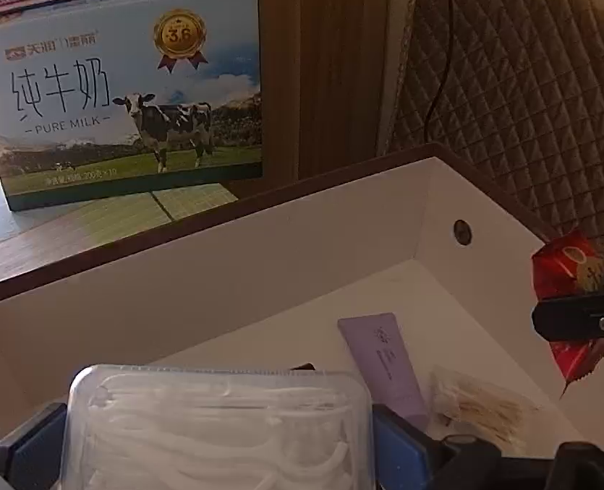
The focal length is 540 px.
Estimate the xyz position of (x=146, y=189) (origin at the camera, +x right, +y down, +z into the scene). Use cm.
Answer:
(-15.5, -5.7, 52.7)

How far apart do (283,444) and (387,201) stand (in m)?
0.293

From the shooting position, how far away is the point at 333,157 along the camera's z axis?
931 mm

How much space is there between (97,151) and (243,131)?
0.143m

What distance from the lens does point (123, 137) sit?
1.593 ft

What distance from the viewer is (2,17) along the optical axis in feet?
1.325

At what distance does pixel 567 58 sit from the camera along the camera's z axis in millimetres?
594

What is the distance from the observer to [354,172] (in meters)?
0.363

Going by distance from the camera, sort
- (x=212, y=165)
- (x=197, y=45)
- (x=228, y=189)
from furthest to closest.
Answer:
(x=228, y=189) → (x=212, y=165) → (x=197, y=45)

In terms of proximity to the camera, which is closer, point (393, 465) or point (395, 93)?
point (393, 465)

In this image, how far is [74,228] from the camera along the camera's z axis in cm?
48.5

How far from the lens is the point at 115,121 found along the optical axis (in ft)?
1.551

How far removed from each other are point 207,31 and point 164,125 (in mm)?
101

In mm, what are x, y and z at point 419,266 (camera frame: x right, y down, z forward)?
(101, 17, 455)

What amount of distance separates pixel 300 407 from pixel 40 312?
0.721 ft

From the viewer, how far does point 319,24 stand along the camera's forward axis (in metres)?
0.755

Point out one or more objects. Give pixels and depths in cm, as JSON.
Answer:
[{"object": "purple tube", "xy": [382, 360], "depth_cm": 35.9}]

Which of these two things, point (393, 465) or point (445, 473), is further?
point (393, 465)
